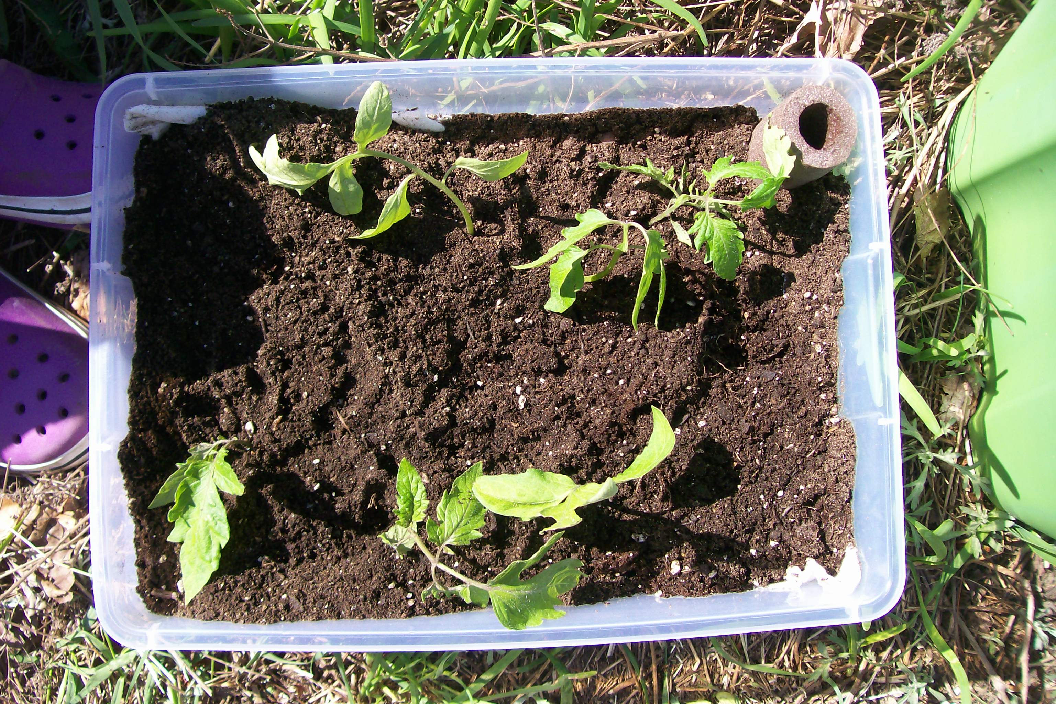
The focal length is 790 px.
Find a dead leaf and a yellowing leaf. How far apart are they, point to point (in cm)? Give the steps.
Dead leaf: at (932, 220), depth: about 49.4 cm
Yellowing leaf: at (199, 511), depth: about 39.7 cm
Offset in the image plane: about 44.9 cm
Depth offset = 49.4 - 39.7 = 9.7 cm
Distance = sqrt(offset in the image plane^2 + depth offset^2) = sqrt(44.9^2 + 9.7^2) = 45.9 cm
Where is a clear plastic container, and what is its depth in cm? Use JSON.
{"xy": [514, 96], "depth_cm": 45.3}
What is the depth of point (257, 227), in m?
0.432
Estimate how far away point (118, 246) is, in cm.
43.7
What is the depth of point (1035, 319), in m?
0.451
